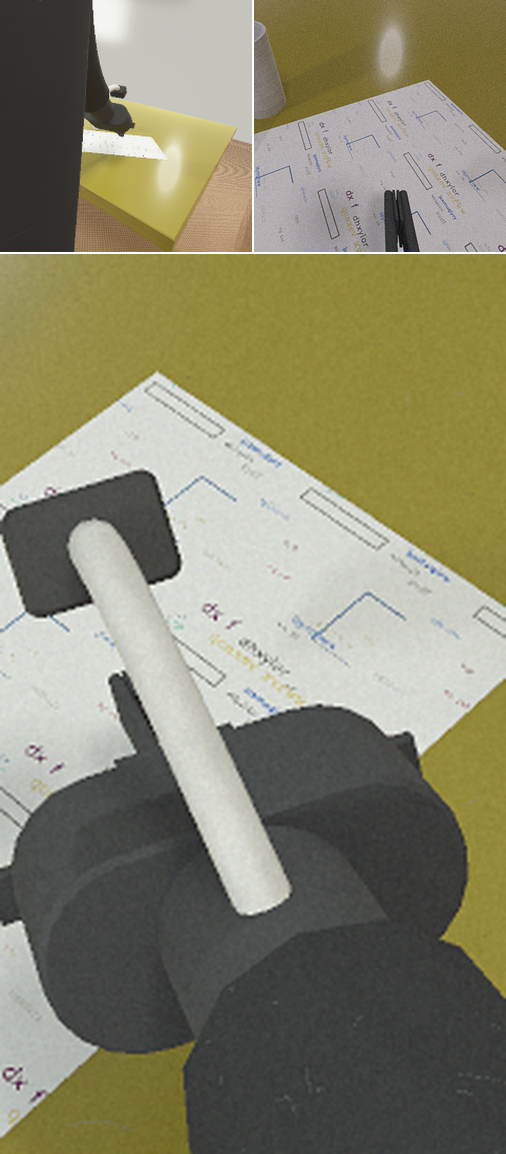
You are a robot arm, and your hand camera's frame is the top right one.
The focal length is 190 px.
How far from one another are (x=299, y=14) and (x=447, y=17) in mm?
338

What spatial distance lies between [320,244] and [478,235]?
123 millimetres

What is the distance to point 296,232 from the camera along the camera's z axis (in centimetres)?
14.7

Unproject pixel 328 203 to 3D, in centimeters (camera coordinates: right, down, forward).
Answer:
(-4.4, 6.6, 16.2)

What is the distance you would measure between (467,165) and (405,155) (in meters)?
0.06

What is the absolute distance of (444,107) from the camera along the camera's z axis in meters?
0.24

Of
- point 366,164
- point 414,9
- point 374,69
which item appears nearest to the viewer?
point 366,164

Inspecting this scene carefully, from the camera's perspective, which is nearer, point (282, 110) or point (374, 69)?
point (282, 110)

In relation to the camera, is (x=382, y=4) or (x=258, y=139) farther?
(x=382, y=4)

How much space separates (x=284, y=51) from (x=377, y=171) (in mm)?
271

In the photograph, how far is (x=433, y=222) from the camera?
0.511ft

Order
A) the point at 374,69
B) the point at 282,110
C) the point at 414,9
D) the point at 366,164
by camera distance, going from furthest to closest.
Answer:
the point at 414,9
the point at 374,69
the point at 282,110
the point at 366,164

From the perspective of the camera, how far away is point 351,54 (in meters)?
0.32

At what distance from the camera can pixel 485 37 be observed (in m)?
0.37

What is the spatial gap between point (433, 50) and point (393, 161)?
238mm

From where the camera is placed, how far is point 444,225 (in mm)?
155

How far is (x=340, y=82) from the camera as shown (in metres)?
0.27

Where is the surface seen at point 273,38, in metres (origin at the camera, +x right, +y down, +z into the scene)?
(-0.198, -0.162, 0.346)

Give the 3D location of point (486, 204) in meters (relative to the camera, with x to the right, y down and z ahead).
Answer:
(0.092, 0.068, 0.166)

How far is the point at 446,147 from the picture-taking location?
0.666ft

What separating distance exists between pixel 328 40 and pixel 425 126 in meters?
0.25

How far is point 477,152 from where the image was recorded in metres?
0.20
